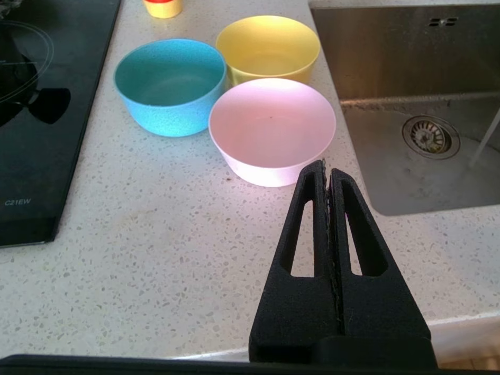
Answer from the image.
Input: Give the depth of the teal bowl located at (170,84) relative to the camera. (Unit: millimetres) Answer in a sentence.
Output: Looking through the camera, the teal bowl located at (170,84) is about 408 mm away.
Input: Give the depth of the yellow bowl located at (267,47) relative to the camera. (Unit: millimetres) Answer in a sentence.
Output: Looking through the camera, the yellow bowl located at (267,47) is about 450 mm away.
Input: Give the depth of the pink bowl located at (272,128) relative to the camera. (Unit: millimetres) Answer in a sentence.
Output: Looking through the camera, the pink bowl located at (272,128) is about 373 mm away.
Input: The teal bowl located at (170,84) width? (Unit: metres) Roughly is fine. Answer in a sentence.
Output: The width of the teal bowl located at (170,84) is 0.11 m.
